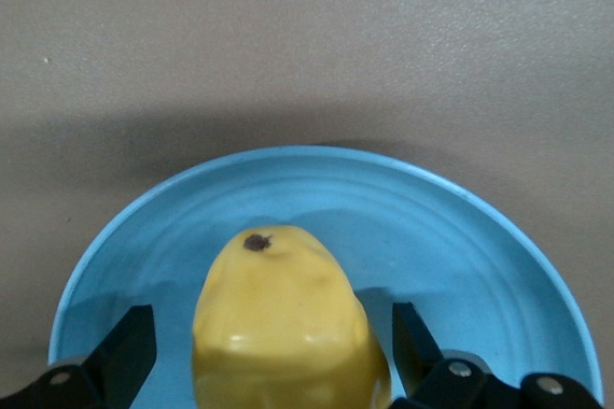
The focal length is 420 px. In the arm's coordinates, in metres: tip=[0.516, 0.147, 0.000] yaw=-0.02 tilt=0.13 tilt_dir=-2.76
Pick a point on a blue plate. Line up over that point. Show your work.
Blue plate: pixel (410, 237)
Going straight down, the gripper lands at: (274, 317)
Error right in the image ≈ 0.050 m
Error up in the image ≈ 0.036 m
Image right, in the arm's axes = (cos(yaw), sin(yaw)) = (cos(-0.02), sin(-0.02)) = (1.000, -0.020)
Image up, in the arm's axes = (-sin(yaw), cos(yaw)) = (0.020, 1.000)
Move = error right * image right + error up * image up = 0.050 * (1.000, -0.020) + 0.036 * (0.020, 1.000) = (0.051, 0.035) m
New position = tip + move = (0.516, 0.147) + (0.051, 0.035) = (0.567, 0.182) m
Length of the move = sqrt(0.051^2 + 0.035^2) = 0.062 m
Lined up before moving (within 0.02 m)? 0.062 >= 0.02, so no
